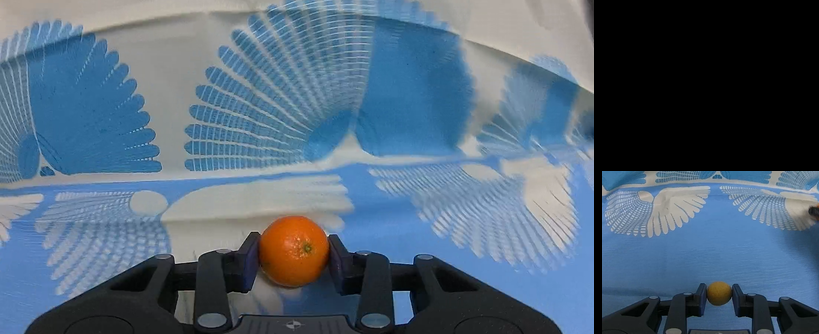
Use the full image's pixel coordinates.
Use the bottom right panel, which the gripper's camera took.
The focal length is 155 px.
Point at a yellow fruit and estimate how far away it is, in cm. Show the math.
Location: (719, 293)
Endpoints: (719, 281), (719, 306)
Size in pixels = 306 - 281 = 25 px
Real size ≈ 2.2 cm
Distance from the camera = focal length · real size / size in pixels = 155 · 2.2 / 25 = 13.6 cm
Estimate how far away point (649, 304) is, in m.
0.083
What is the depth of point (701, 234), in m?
0.270
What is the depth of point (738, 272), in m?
0.238
